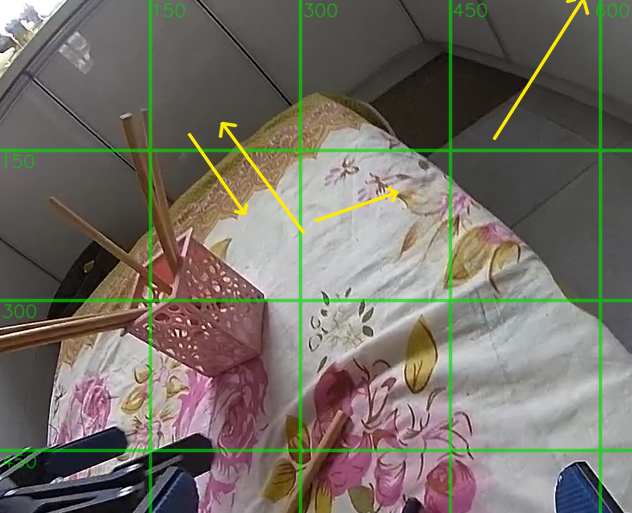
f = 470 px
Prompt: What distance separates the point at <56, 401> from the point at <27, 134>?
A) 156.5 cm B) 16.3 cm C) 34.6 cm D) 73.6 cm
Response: D

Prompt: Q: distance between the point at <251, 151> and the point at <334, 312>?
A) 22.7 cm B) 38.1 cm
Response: B

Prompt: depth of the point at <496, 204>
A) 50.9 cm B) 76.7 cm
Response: B

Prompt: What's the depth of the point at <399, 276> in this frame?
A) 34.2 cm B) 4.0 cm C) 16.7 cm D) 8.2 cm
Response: A

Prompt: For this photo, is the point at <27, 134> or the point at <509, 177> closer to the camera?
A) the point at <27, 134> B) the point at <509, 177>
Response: B

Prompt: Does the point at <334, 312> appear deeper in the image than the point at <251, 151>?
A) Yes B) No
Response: B

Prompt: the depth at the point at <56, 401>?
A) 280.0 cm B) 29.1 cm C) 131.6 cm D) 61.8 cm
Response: D

